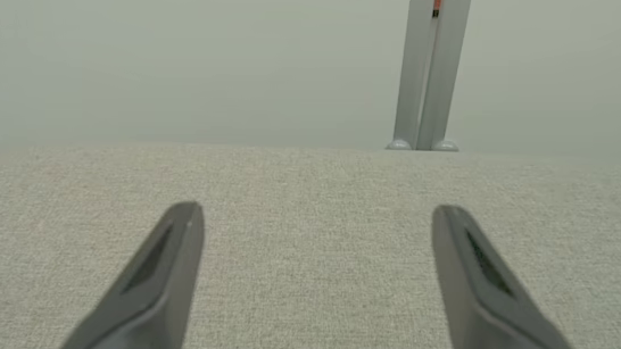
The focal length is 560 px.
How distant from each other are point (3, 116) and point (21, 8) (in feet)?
0.507

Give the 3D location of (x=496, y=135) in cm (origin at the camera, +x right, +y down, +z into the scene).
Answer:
(26.6, -5.5, 80.1)

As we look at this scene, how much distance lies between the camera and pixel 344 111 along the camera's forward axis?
77.5 cm

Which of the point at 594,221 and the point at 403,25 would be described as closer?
the point at 594,221

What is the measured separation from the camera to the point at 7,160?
17.13 inches

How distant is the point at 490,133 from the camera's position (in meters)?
0.799

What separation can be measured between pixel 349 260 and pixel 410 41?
48.8 cm

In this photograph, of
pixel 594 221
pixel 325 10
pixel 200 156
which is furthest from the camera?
pixel 325 10

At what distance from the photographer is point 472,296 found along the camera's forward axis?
3.20 inches

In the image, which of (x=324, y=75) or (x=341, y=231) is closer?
(x=341, y=231)

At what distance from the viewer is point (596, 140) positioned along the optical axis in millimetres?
807

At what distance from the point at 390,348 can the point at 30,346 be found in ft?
0.560

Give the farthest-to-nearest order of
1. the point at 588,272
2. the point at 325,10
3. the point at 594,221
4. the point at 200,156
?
the point at 325,10, the point at 200,156, the point at 594,221, the point at 588,272

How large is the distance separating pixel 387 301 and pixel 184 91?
0.538 metres

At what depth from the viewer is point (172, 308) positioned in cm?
8.3

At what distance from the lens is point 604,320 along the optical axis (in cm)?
28.2

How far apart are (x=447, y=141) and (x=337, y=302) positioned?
0.553m

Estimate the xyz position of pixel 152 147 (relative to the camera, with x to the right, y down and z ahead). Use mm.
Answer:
(-131, -23, 461)

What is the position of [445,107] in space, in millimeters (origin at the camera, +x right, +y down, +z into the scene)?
(187, -93, 779)

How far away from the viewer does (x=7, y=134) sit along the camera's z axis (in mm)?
760

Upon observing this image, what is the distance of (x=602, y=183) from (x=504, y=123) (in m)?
0.376

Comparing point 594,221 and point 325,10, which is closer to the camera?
point 594,221

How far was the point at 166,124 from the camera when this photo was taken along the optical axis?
76.9cm
